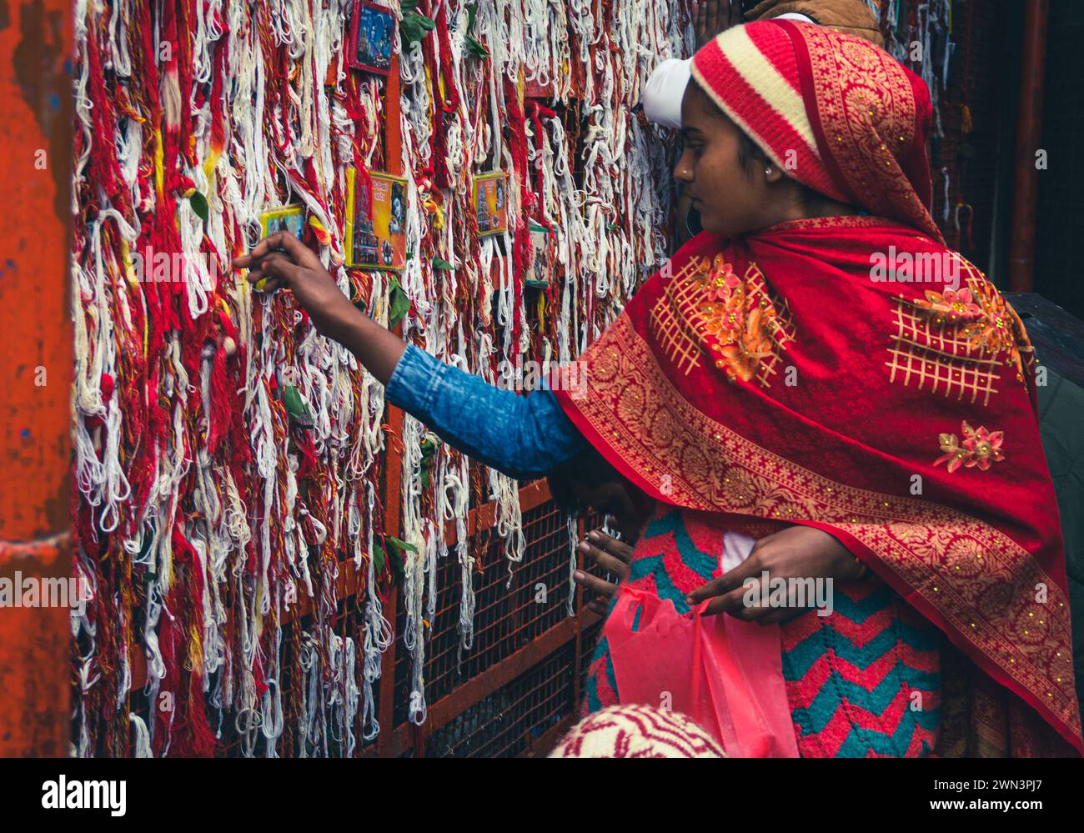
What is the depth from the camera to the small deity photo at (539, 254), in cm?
289.1
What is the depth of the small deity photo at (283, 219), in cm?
200.2
